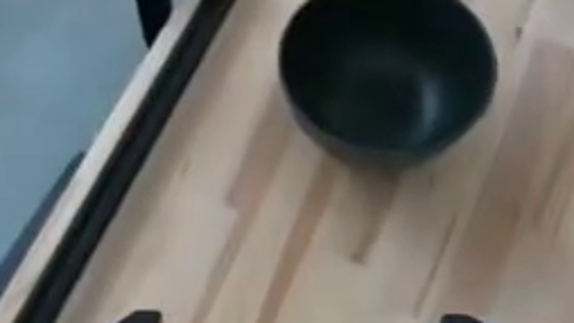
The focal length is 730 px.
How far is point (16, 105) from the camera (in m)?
1.626
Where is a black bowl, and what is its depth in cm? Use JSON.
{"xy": [389, 62], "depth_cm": 56.5}
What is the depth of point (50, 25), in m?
1.714
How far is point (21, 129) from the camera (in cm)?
159.8
